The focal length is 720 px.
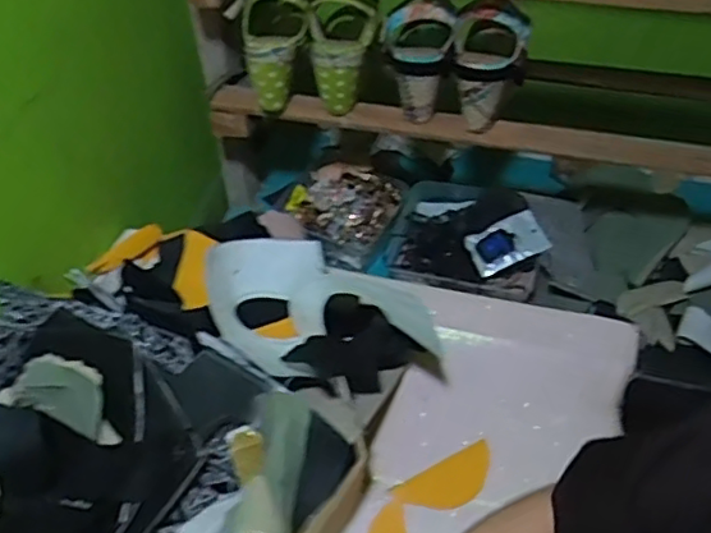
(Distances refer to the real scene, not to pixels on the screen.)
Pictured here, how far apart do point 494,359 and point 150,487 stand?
1.208 feet

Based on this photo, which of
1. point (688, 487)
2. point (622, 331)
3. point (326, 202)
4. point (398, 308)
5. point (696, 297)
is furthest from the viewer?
point (326, 202)

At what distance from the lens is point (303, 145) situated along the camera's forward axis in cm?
121.5

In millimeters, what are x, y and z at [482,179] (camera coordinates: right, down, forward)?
(207, -142, 1173)

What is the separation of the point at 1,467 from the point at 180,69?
2.024 feet

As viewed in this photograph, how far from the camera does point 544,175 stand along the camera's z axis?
112.0 cm

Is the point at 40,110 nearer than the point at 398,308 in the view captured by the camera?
No

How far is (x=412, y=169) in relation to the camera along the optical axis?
1201mm

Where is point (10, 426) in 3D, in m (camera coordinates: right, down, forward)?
(-0.276, 0.128, 0.576)

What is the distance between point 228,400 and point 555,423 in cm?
34.0

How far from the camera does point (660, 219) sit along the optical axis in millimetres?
988

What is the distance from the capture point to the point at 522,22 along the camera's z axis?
750 mm

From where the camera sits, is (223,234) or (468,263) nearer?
(223,234)

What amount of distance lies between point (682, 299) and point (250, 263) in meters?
0.56

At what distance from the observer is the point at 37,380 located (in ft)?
2.05

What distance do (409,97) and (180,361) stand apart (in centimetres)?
41.0

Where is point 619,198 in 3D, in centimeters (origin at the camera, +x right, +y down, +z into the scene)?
(36.8, -9.4, 100.4)

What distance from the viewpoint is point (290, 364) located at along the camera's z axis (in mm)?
638

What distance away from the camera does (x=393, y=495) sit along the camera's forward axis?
2.198ft

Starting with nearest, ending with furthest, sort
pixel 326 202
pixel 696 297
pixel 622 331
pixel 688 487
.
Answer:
pixel 688 487
pixel 622 331
pixel 696 297
pixel 326 202

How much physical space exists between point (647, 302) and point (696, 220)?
0.16 meters

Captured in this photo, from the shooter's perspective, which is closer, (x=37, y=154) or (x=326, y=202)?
(x=37, y=154)

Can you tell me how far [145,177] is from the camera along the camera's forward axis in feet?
3.30
